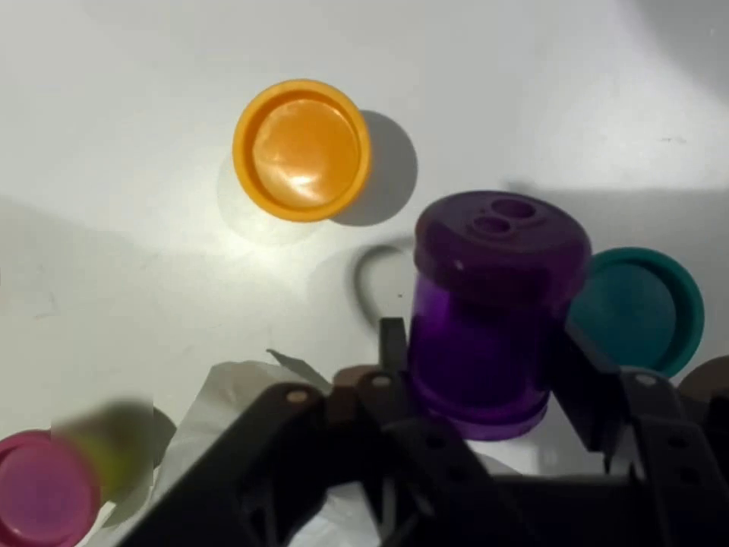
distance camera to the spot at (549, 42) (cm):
24.2
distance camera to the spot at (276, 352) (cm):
26.5
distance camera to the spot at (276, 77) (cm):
25.3
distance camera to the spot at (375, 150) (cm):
25.3
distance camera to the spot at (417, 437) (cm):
9.7
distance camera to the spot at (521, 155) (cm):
24.7
